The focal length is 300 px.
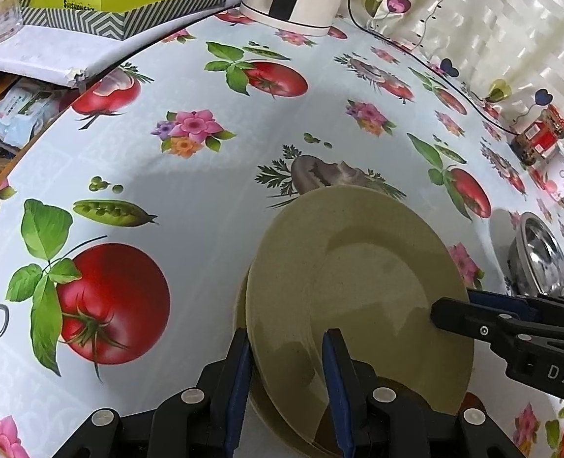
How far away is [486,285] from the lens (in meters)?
0.226

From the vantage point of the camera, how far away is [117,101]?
21.0 cm

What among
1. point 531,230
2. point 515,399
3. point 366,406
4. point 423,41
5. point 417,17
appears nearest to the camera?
point 366,406

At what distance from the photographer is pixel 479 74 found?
19.04 inches

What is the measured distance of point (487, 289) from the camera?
22.4 centimetres

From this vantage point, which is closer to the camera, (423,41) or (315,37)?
(315,37)

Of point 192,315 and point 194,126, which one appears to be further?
point 194,126

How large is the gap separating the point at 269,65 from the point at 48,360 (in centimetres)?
32.2

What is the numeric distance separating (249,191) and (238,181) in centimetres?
1.1

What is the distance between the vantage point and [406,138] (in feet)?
0.977

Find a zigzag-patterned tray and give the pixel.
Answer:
(130, 19)

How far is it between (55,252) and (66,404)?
0.281 feet

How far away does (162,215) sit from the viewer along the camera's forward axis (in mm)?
172

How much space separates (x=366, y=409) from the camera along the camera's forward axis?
0.068 m

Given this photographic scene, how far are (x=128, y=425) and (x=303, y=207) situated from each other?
0.393 feet

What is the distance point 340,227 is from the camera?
0.156m

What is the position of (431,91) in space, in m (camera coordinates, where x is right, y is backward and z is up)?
(0.247, -0.425, 0.237)

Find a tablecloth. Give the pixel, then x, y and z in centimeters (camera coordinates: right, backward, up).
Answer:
(199,186), at (-5.3, -18.9, 2.8)

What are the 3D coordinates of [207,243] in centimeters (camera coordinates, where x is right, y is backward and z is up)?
(-4.3, -17.1, -0.8)
